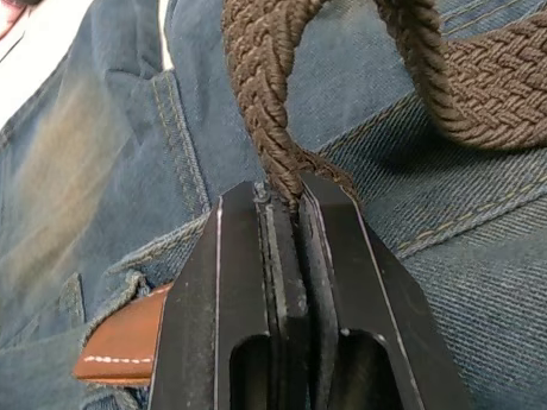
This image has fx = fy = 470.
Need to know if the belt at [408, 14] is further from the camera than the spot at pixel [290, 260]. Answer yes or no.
Yes.
